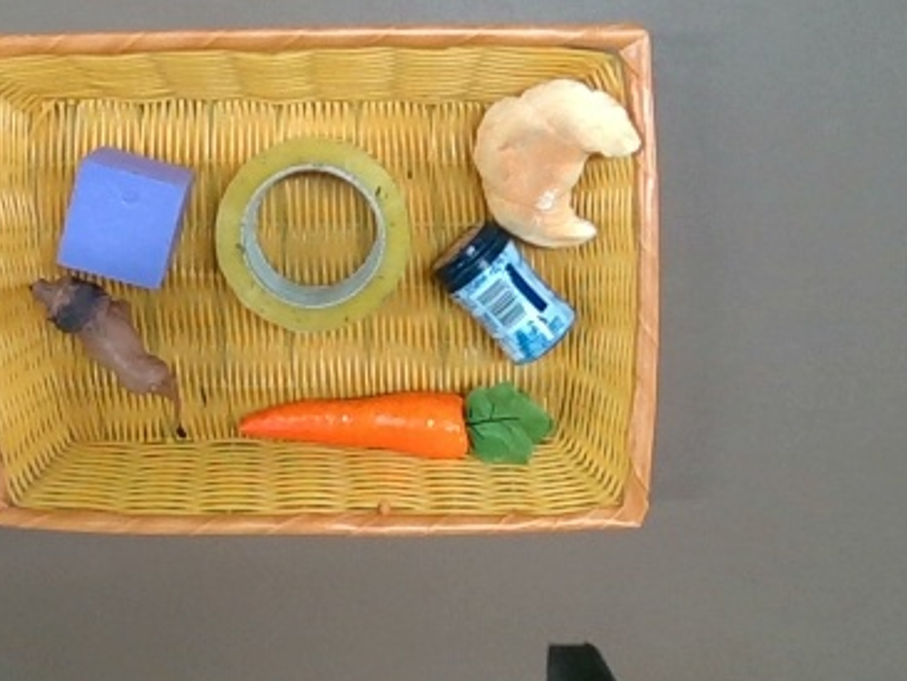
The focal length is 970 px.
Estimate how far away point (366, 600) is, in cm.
63.9
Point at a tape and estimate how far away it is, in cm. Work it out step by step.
Pixel: (301, 306)
Endpoints: (243, 303), (378, 167)
Size in pixels = sqrt((378 - 243)^2 + (303 - 167)^2) = 192 px
Actual size ≈ 11.0 cm
Distance from the camera = focal length * actual size / size in pixels = 970 * 11.0 / 192 = 55.6 cm
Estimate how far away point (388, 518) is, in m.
0.565
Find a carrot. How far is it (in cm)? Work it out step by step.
Pixel: (411, 421)
Endpoints: (242, 425), (465, 425)
Size in pixels = 465 - 242 = 223 px
Actual size ≈ 13.9 cm
Distance from the camera = focal length * actual size / size in pixels = 970 * 13.9 / 223 = 60.5 cm
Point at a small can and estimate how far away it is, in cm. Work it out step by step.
Pixel: (483, 272)
Endpoints: (458, 241), (554, 345)
Size in pixels = sqrt((554 - 458)^2 + (345 - 241)^2) = 142 px
Actual size ≈ 8.2 cm
Distance from the camera = focal length * actual size / size in pixels = 970 * 8.2 / 142 = 56.0 cm
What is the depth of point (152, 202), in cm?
53.2
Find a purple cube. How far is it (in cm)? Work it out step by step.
Pixel: (130, 197)
Endpoints: (69, 203), (178, 231)
Size in pixels = sqrt((178 - 69)^2 + (231 - 203)^2) = 113 px
Actual size ≈ 6.1 cm
Distance from the camera = focal length * actual size / size in pixels = 970 * 6.1 / 113 = 52.4 cm
